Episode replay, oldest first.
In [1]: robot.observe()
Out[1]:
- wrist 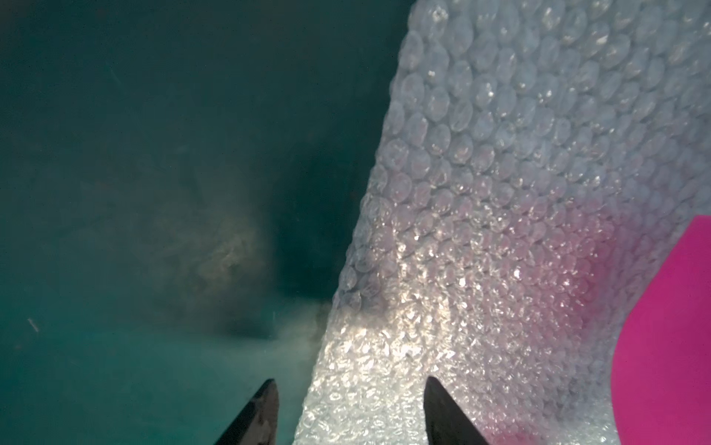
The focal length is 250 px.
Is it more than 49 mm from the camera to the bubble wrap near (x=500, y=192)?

yes

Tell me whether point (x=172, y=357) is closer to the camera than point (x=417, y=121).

no

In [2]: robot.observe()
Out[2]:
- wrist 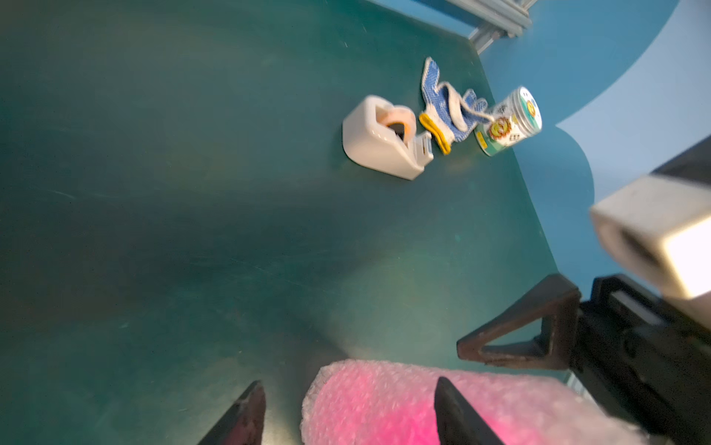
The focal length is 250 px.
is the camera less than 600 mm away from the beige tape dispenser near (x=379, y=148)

yes

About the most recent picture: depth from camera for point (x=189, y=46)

approx. 224 mm

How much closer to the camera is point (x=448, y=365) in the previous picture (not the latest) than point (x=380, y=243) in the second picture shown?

161 mm

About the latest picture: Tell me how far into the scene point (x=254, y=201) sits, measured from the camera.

approx. 225 mm

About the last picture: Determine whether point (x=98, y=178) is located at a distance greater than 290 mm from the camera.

no

